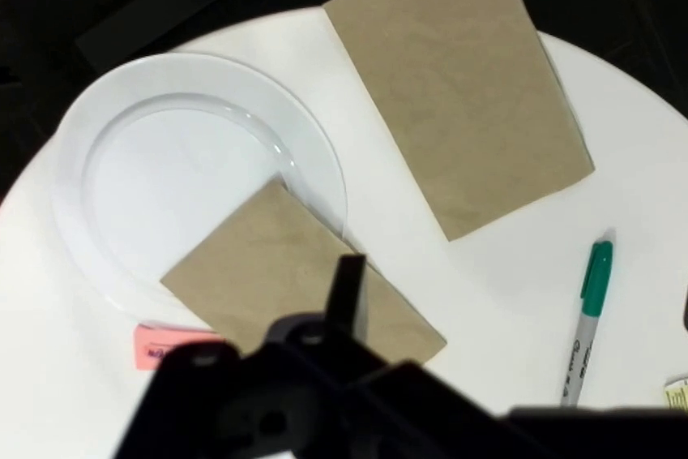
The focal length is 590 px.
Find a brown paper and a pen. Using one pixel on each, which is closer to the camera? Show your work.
Brown paper: at (436, 31), depth ≈ 34.5 cm
Pen: at (598, 270), depth ≈ 38.4 cm
Compare the depths: 34.5 < 38.4
Closer: brown paper
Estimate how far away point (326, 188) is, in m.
0.371
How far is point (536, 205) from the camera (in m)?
0.379
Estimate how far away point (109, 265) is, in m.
0.384
